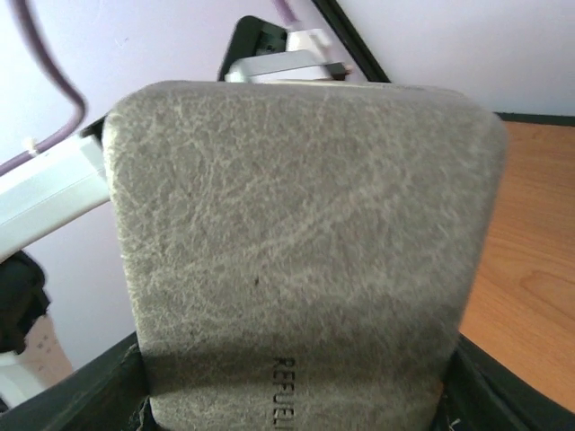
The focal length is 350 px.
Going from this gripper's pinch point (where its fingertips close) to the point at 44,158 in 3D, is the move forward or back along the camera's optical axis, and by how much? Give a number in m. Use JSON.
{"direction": "forward", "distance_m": 0.176}

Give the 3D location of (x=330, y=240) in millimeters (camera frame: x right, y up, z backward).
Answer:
(7, -5, -60)

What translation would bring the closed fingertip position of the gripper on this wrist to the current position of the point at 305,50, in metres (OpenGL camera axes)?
(0.007, 0.113, -0.076)

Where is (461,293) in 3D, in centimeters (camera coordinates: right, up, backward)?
(3.2, -1.5, -6.5)

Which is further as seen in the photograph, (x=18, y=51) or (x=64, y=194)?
(x=18, y=51)

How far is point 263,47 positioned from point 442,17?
0.385m

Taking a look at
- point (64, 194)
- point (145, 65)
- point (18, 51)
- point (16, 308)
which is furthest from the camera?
point (145, 65)

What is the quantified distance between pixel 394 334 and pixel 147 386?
47 millimetres

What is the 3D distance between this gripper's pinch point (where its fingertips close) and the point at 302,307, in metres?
0.034

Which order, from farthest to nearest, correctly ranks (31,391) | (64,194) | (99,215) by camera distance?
(99,215), (31,391), (64,194)

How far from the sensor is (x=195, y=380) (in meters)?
0.072

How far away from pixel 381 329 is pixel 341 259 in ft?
0.057

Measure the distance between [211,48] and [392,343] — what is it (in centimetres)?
68.9

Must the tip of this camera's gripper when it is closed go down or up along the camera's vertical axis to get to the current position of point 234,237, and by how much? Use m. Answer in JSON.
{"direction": "up", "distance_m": 0.029}

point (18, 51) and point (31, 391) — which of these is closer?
point (31, 391)

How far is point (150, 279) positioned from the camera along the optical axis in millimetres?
65

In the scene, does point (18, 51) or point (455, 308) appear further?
point (18, 51)

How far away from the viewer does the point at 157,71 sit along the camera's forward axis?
635mm

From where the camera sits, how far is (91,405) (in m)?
0.055

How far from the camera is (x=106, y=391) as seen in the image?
0.059m

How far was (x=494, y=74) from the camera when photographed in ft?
1.658

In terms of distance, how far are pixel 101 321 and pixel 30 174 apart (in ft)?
1.882

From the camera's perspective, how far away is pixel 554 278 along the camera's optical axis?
33.1cm

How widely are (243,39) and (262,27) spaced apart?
1.6 centimetres

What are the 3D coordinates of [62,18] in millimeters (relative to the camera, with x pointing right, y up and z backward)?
(-367, 319, -568)

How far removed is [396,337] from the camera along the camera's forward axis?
0.068 metres

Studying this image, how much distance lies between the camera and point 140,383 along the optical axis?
0.200ft
